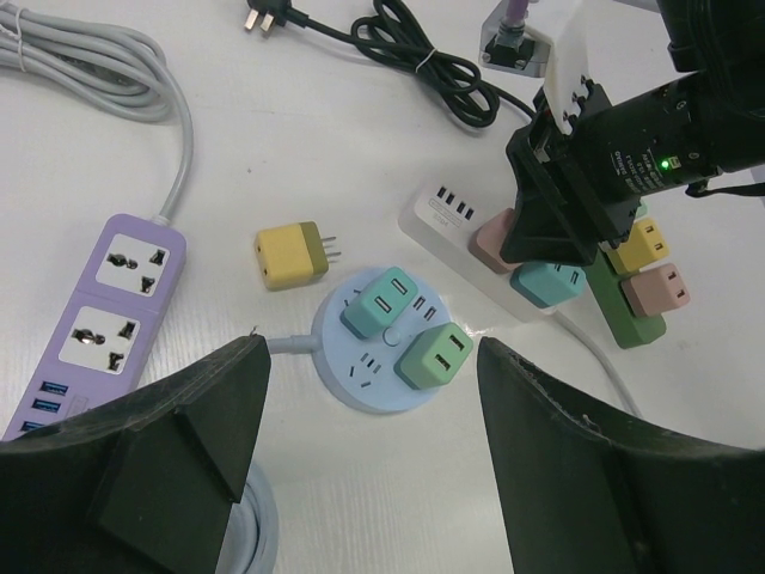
Which side of the green strip at x=634, y=331, right or left in the camera view, faces away from the purple power strip at x=91, y=365?
Answer: right
Poking the yellow plug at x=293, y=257 so it drifts toward the green strip at x=634, y=331: right or left side, as the camera sees it?
Answer: left
If this photo were mirrored left-to-right, would the yellow plug then appear to the left of the purple power strip at x=91, y=365?
Answer: yes
In 'the purple power strip at x=91, y=365 is ___ the camera than the green strip at x=634, y=331', which phrase, closer to or farther from, would make the sentence right?
Answer: closer to
